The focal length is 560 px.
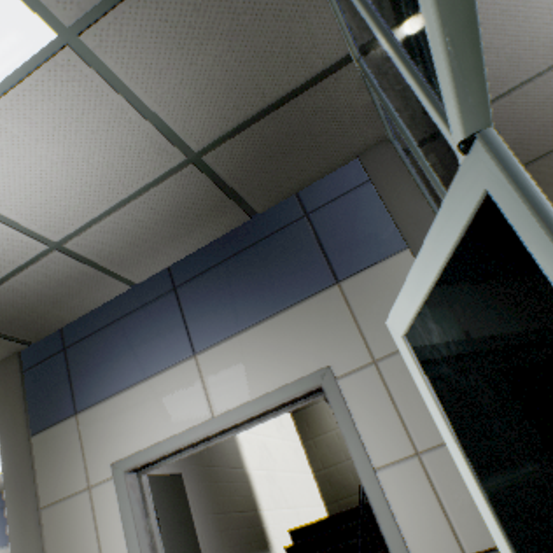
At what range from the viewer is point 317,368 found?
3.21 meters

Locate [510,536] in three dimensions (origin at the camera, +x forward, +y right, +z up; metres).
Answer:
(1.77, 0.67, -0.76)

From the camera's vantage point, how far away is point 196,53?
7.92 feet

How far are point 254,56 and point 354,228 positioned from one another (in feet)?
4.04

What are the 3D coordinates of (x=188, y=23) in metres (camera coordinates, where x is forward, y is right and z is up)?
(2.27, -0.37, 1.05)

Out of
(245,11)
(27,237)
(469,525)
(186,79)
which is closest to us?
(245,11)

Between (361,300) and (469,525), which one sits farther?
(361,300)

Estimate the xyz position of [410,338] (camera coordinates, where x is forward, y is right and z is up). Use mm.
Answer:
(2045, 452, -215)

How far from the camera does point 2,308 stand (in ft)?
11.6

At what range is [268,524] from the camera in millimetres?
6885

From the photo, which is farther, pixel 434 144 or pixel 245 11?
pixel 245 11

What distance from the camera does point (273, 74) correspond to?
2690 mm

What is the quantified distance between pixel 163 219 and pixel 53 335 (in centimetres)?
145

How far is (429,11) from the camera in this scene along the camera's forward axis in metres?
0.97

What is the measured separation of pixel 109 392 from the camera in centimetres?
369

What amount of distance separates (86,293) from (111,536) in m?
1.57

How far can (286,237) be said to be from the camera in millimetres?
3547

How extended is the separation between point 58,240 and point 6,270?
40 centimetres

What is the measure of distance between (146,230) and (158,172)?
52 centimetres

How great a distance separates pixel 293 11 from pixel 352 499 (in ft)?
26.2

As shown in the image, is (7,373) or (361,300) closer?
(361,300)

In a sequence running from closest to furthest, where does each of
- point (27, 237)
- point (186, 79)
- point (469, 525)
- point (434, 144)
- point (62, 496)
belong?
point (434, 144)
point (186, 79)
point (469, 525)
point (27, 237)
point (62, 496)

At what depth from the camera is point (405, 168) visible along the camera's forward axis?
3359 millimetres
